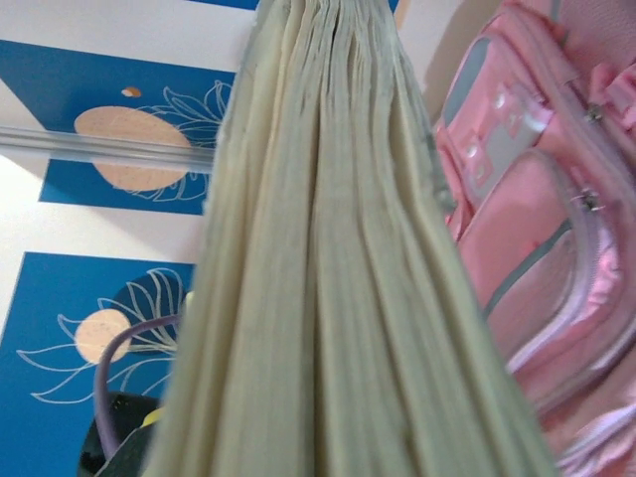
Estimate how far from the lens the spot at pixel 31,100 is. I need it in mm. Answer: 722
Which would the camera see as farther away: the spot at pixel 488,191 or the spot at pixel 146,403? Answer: spot at pixel 488,191
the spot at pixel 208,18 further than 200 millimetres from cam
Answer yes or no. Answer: Yes
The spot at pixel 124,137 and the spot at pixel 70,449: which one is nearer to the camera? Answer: spot at pixel 70,449
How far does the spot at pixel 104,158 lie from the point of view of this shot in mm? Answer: 839
